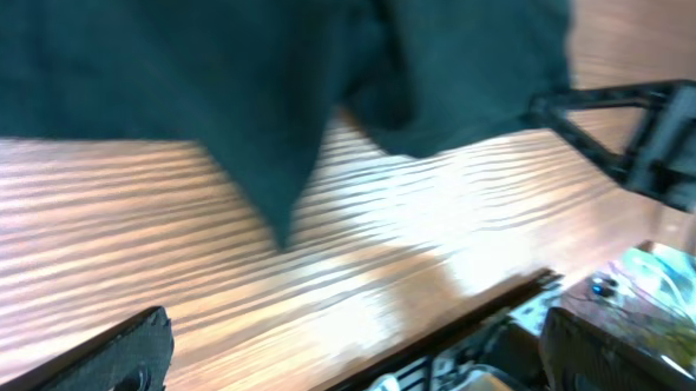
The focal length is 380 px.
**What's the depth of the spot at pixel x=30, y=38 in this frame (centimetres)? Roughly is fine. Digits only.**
16

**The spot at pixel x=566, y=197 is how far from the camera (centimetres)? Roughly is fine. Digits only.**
47

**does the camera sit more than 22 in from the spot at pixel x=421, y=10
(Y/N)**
N

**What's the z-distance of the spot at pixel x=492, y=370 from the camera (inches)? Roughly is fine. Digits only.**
16

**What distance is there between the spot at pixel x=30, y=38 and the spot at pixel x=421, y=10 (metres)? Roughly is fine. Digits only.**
0.21

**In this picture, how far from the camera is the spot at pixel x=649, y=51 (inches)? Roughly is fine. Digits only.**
19

